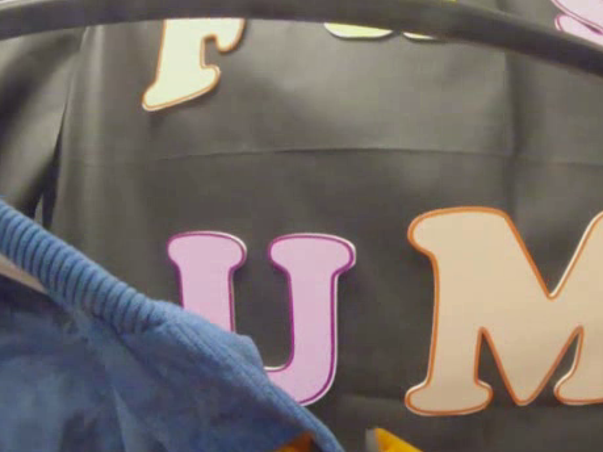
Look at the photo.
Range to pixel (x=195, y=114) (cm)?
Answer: 68.5
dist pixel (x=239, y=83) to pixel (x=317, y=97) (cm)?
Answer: 15.0
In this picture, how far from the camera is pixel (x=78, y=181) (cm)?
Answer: 72.6
